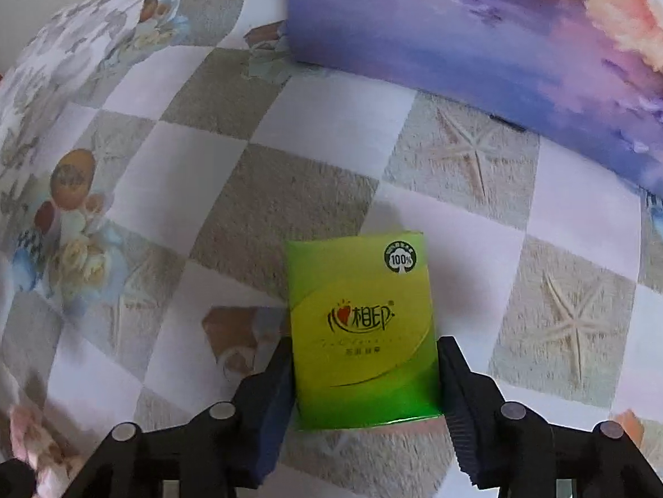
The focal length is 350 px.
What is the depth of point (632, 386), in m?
0.11
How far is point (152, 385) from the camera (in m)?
0.12
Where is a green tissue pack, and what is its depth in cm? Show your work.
Pixel: (358, 293)
Endpoints: (355, 237), (371, 425)
Apparent size = sqrt((371 - 355)^2 + (425 - 237)^2) = 189 px
Actual size ≈ 6.1 cm
Distance = focal length * actual size / apparent size = 350 * 6.1 / 189 = 11.3 cm
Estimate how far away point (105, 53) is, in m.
0.19
